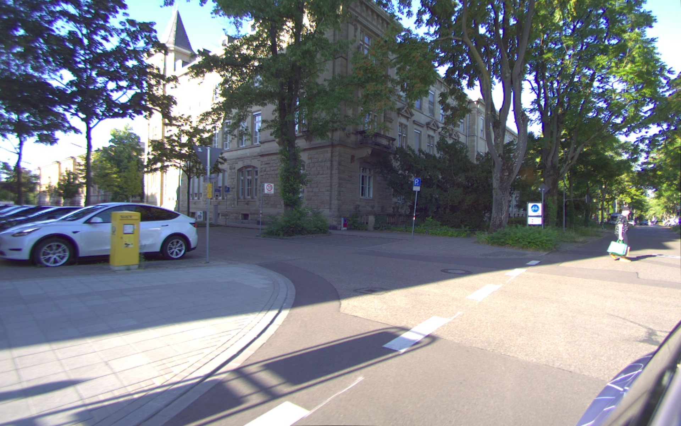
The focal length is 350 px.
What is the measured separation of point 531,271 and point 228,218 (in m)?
29.9

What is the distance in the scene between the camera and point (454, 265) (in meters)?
9.92

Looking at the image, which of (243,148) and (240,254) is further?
(243,148)

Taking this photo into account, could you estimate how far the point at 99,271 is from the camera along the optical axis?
7580 mm

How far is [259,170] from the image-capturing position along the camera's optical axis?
104ft

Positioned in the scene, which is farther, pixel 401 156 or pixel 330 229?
pixel 401 156

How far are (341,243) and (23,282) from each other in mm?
11864

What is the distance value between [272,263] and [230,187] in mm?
21902

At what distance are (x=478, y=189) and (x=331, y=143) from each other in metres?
10.4

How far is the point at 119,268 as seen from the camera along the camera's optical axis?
800 centimetres

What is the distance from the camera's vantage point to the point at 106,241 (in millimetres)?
8996

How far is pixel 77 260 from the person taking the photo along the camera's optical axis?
9.40m

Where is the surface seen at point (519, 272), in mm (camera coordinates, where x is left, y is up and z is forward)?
(-4613, -1532, 8862)

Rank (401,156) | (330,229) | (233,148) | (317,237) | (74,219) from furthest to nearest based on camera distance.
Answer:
(233,148) → (401,156) → (330,229) → (317,237) → (74,219)

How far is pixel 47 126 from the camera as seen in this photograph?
20749 mm

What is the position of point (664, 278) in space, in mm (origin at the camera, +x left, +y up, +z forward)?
(-8037, -1635, 8616)

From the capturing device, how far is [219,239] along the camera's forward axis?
57.1ft

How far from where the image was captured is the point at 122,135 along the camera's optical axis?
199 ft

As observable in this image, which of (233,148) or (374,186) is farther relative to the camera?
(233,148)

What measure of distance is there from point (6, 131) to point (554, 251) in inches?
1104

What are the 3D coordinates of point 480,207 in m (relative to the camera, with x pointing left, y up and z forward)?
(-9.69, 0.07, 23.57)

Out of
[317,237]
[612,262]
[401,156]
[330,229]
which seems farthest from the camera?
[401,156]

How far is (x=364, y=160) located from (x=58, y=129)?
63.9 ft
